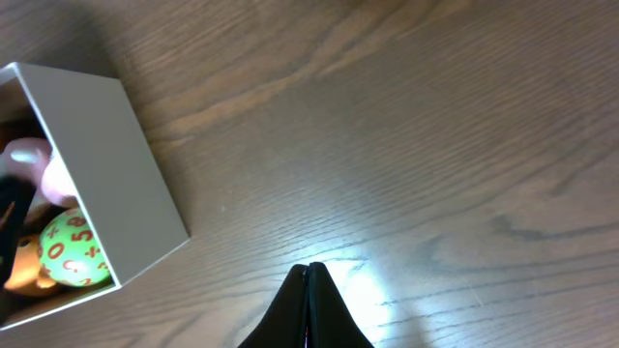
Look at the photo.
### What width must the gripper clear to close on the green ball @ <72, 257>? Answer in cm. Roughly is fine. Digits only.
5

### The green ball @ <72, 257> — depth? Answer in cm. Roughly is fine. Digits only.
25

